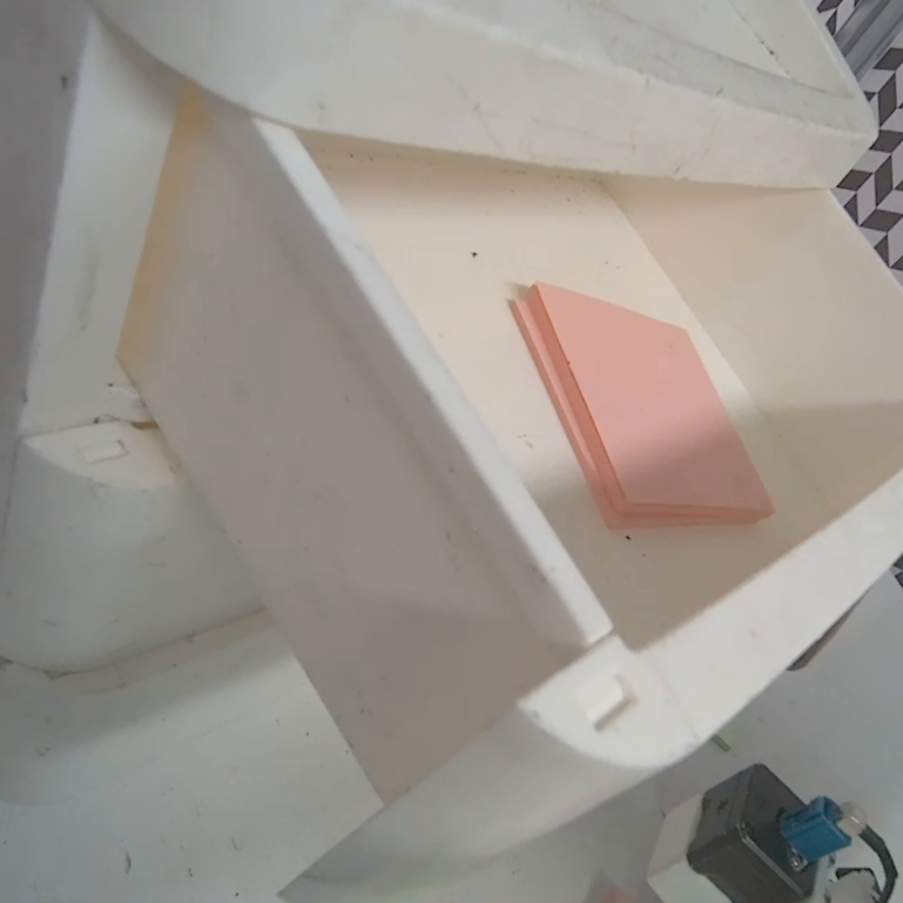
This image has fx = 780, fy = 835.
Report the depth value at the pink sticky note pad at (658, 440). 245 millimeters.
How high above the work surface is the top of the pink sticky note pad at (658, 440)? 171 millimeters.
